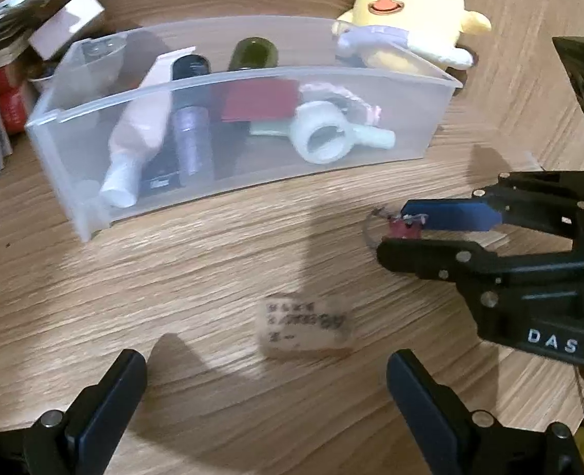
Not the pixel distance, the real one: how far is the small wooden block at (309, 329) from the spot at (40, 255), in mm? 153
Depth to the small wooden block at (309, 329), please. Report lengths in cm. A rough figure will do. 12
